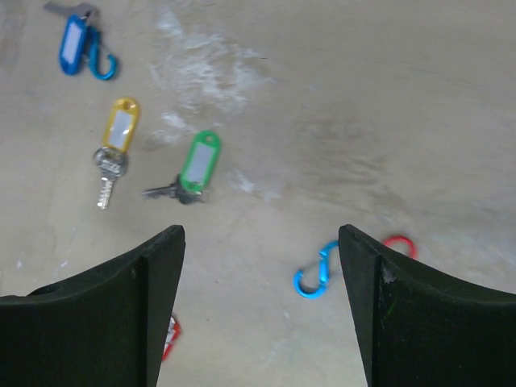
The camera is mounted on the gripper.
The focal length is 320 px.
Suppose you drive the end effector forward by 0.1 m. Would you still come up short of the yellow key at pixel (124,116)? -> yes
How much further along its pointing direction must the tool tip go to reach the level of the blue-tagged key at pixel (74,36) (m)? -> 0.173
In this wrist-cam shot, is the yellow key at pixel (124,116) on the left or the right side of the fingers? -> left
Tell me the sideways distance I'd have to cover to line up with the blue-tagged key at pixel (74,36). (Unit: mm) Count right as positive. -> -148
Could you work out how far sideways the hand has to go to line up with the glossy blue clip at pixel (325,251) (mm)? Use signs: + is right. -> 46
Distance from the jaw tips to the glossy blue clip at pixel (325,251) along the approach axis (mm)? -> 31
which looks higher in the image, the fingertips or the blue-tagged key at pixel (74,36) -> the blue-tagged key at pixel (74,36)
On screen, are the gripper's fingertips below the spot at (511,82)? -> yes
